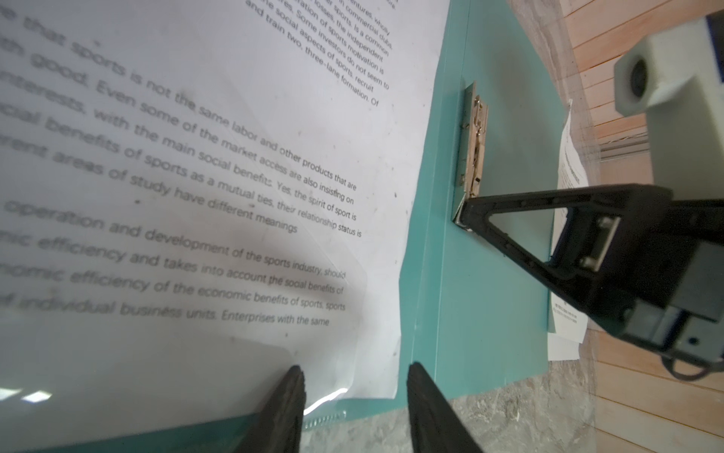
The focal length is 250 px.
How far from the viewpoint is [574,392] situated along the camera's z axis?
1.336ft

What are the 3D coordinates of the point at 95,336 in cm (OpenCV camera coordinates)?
(-6.4, 2.4, 6.3)

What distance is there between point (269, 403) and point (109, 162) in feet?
0.247

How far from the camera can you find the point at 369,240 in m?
0.122

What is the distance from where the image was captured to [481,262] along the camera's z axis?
0.194 metres

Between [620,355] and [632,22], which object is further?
[620,355]

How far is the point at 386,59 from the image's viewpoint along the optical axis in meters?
0.133

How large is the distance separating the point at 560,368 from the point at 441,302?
1.104ft

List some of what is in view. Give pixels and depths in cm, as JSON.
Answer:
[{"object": "white sheet", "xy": [242, 164], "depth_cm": 8.6}]

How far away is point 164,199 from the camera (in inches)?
2.85

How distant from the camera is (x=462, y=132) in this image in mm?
180

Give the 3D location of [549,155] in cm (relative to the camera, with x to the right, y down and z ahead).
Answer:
(25.0, -9.3, 32.3)

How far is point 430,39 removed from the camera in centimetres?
15.9

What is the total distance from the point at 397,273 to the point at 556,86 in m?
0.437

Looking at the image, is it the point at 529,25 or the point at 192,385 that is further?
the point at 529,25

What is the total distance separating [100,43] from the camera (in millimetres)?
65

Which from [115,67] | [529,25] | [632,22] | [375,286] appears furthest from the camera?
[632,22]

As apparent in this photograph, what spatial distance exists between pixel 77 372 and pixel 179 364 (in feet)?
0.069
